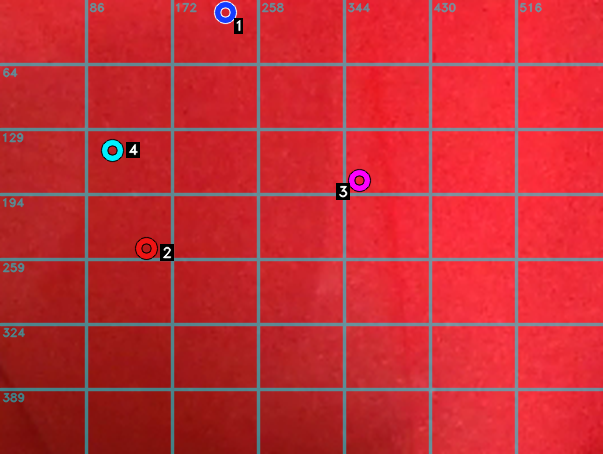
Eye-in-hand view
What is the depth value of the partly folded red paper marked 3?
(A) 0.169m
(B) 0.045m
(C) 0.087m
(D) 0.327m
(C)
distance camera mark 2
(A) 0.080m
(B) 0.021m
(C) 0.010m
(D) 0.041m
(A)
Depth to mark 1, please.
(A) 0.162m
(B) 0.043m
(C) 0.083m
(C)
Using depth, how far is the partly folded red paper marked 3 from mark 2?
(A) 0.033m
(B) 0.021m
(B)
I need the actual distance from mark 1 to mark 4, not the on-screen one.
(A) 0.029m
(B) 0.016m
(B)
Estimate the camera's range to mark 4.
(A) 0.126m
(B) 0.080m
(B)
